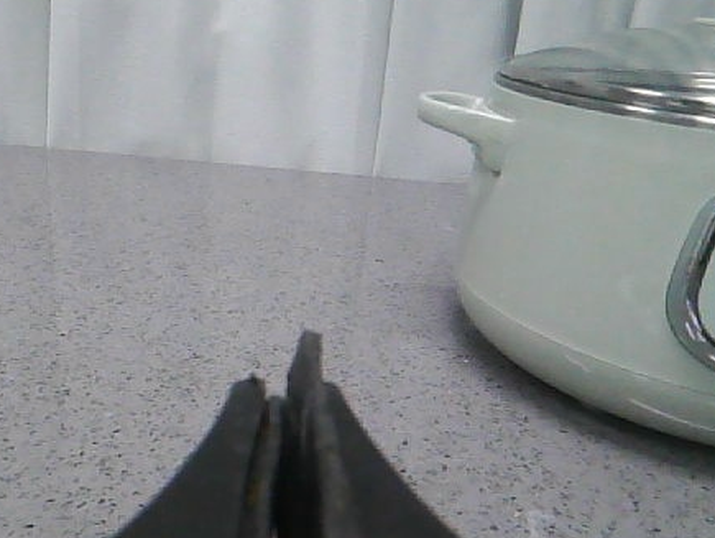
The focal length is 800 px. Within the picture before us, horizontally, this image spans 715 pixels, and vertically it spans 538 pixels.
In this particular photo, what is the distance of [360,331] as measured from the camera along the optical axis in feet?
1.393

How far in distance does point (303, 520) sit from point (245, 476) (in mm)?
13

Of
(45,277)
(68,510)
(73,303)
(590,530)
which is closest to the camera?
(68,510)

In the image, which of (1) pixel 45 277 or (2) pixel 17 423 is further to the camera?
(1) pixel 45 277

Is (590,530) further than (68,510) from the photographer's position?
Yes

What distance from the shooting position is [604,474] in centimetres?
32.1

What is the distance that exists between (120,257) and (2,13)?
0.353 metres

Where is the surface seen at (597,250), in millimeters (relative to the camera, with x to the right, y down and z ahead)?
(93, -7, 325)

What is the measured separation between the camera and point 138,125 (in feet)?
2.482

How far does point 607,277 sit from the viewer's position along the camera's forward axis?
0.323 meters

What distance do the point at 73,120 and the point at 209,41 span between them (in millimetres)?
151

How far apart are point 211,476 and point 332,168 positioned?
2.315 ft

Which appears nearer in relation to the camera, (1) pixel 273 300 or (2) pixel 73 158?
(1) pixel 273 300

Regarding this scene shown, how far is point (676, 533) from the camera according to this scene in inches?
11.41

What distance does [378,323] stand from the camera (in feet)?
1.442

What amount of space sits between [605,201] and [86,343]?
0.784 ft

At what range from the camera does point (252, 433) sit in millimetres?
103

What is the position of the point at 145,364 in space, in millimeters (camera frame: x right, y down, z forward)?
(-97, 44, 363)

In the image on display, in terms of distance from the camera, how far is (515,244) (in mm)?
358

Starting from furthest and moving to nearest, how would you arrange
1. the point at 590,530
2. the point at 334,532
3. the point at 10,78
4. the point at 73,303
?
the point at 10,78, the point at 73,303, the point at 590,530, the point at 334,532

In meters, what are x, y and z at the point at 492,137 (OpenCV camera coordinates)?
(0.060, -0.059, 0.365)

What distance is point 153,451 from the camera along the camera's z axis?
0.298 metres

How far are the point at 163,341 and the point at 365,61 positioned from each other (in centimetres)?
43.6
